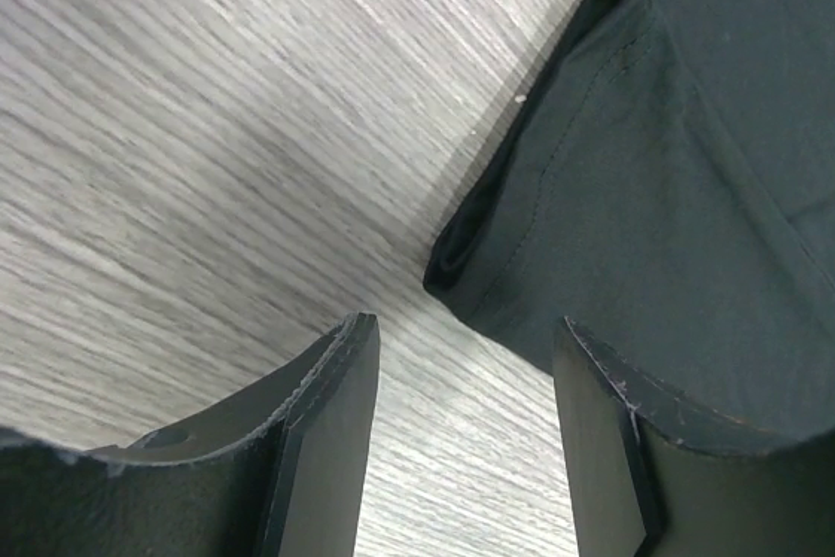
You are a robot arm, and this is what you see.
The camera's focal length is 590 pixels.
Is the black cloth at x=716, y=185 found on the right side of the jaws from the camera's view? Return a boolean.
True
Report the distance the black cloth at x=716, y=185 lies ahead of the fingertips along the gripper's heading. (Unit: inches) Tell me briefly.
3.3 inches ahead.
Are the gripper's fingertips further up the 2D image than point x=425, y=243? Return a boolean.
False.
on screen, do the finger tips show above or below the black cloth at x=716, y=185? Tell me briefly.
The finger tips appear below the black cloth at x=716, y=185 in the frame.
